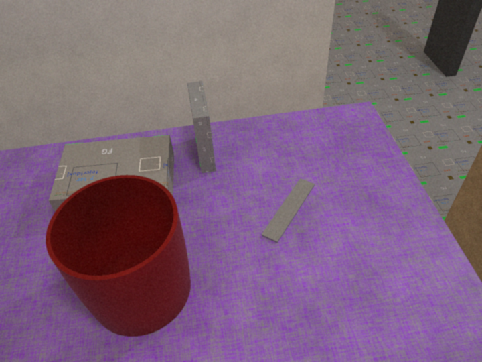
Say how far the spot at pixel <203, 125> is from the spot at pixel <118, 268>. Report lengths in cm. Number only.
23.3
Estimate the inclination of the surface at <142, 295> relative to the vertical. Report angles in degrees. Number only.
1
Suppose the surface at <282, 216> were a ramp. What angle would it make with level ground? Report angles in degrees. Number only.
0
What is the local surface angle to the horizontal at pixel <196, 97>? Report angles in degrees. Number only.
0
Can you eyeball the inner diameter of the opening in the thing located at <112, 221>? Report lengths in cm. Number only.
12.9
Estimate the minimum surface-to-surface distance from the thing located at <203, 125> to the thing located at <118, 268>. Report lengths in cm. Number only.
14.6
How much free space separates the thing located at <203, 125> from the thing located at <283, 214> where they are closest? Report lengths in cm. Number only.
12.8
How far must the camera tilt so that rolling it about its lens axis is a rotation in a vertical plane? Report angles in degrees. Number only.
47
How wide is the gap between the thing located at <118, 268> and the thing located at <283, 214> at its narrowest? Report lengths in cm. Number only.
11.2
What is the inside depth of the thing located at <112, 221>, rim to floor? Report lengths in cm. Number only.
13.7
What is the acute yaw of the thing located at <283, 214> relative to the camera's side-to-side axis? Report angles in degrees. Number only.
59
